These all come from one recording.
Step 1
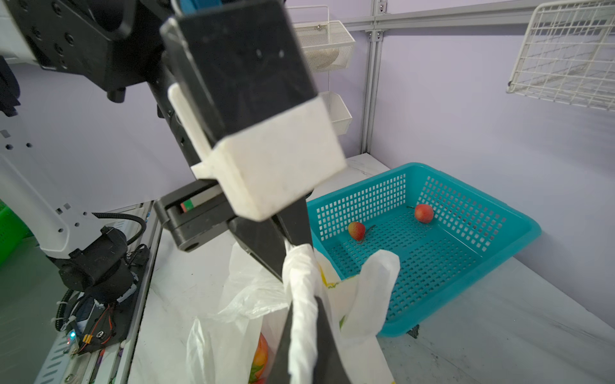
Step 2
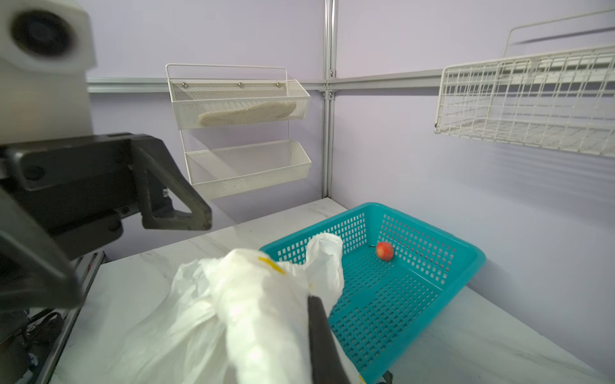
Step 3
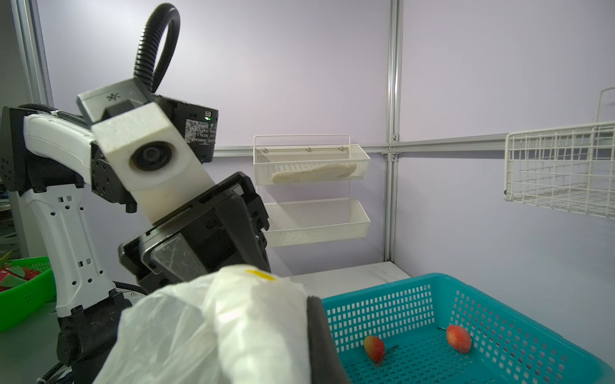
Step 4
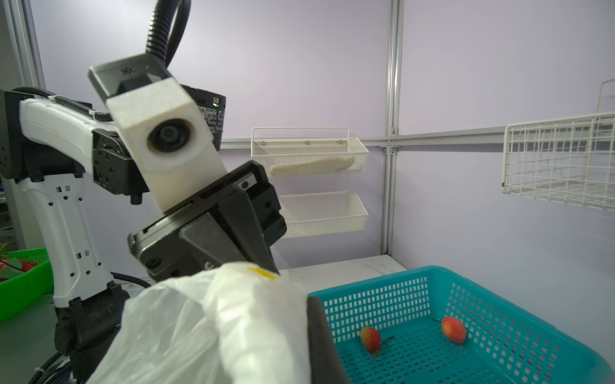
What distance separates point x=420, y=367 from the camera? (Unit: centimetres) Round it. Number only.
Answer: 38
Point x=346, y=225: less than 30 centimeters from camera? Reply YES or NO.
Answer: NO
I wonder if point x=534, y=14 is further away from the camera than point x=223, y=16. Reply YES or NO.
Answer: NO
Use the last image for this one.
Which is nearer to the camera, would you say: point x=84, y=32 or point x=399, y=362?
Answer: point x=399, y=362
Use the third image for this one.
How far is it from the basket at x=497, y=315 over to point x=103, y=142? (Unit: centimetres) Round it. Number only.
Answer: 58
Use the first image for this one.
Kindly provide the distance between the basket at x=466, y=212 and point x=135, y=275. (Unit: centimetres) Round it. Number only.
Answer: 70
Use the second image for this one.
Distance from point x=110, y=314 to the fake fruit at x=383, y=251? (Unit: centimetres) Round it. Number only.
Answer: 57
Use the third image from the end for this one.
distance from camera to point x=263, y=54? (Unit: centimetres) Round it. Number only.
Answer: 63
